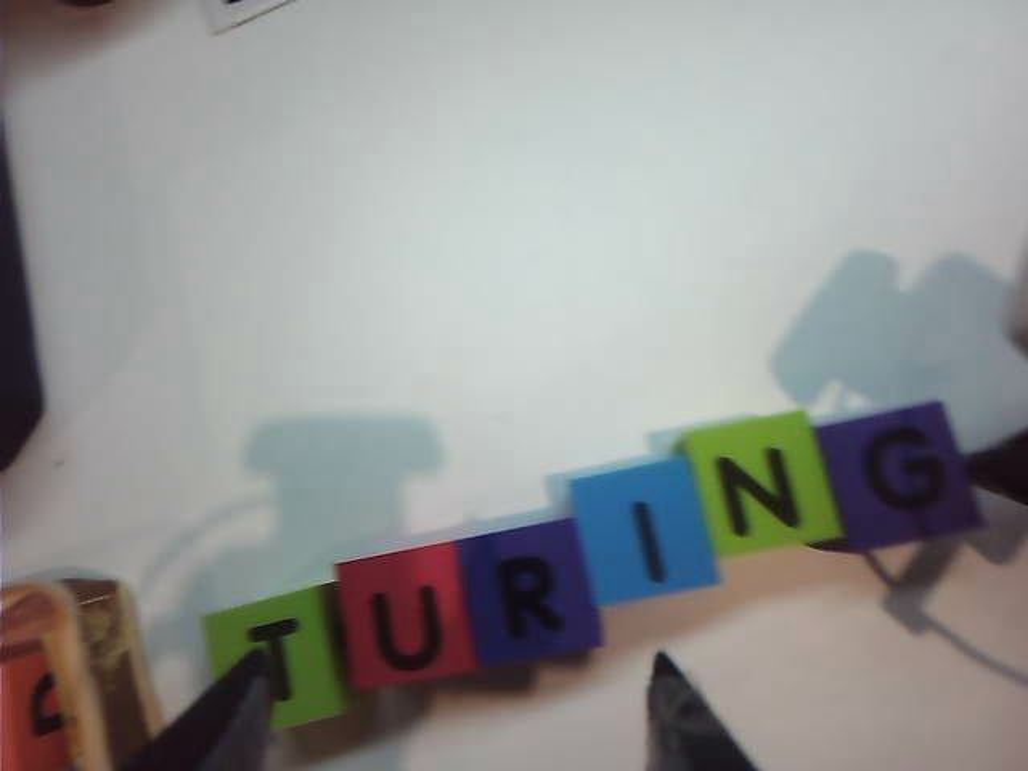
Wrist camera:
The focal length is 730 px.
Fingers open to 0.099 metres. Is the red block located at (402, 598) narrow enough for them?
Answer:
Yes.
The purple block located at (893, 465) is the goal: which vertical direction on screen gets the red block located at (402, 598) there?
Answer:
Up.
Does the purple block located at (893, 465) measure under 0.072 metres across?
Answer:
Yes.
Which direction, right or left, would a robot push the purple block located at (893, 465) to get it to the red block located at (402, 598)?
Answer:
Left.
